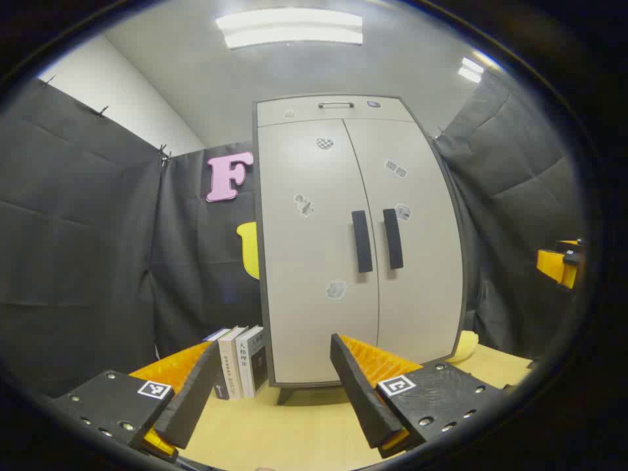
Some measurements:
Of the two, the narrow top drawer at (x=335, y=109) and the shoe cabinet at (x=358, y=242), which one is farther back?
(A) the narrow top drawer (B) the shoe cabinet
A
What is the direct line distance between the narrow top drawer at (x=335, y=109) and pixel (x=218, y=176)?
(A) 1422 mm (B) 849 mm (C) 2384 mm
B
Which one is farther, camera-wise: pixel (x=368, y=248) or pixel (x=268, y=86)?
(A) pixel (x=368, y=248) (B) pixel (x=268, y=86)
B
Let me know the depth of pixel (x=377, y=127).
(A) 577 mm (B) 930 mm
A
What's the distance to pixel (x=390, y=145) from the camera position?
(A) 562 mm (B) 338 mm
A
Estimate how far from the lens pixel (x=218, y=176) is.
(A) 5285 mm (B) 1120 mm (C) 2433 mm
B
So how far away from us is pixel (x=219, y=93) in this picture?
(A) 16749 mm (B) 3485 mm (C) 1589 mm (D) 7640 mm
C
